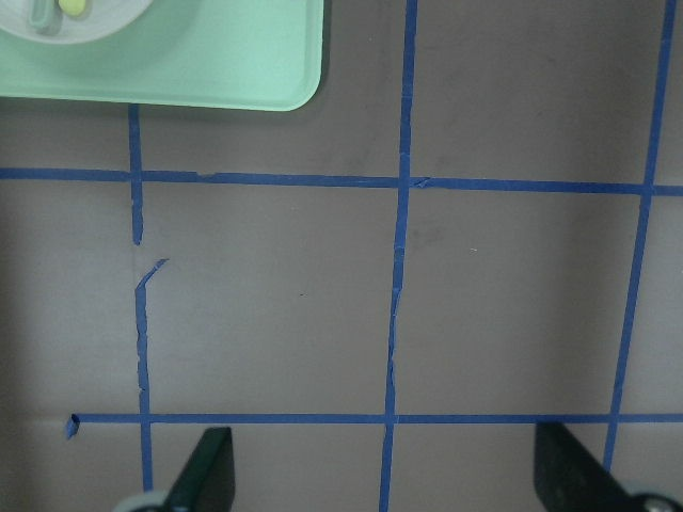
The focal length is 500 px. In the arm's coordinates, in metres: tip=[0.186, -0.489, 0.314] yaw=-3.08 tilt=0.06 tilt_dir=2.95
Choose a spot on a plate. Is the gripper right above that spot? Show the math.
Plate: pixel (69, 29)
Going straight down, the gripper lands at: (340, 278)
Offset right in the picture: about -0.224 m
Offset up in the picture: about 0.226 m
Picture right, in the arm's axes = (cos(yaw), sin(yaw)) = (cos(-3.08), sin(-3.08)) = (-0.998, -0.062)
Picture up, in the arm's axes = (-sin(yaw), cos(yaw)) = (0.062, -0.998)
Move = offset right * picture right + offset up * picture up = -0.224 * (-0.998, -0.062) + 0.226 * (0.062, -0.998) = (0.238, -0.212) m
New position = tip + move = (0.186, -0.489) + (0.238, -0.212) = (0.424, -0.701) m
Distance to move = sqrt(0.238^2 + (-0.212)^2) = 0.319 m
Lined up (within 0.02 m)? 0.319 >= 0.02, so no
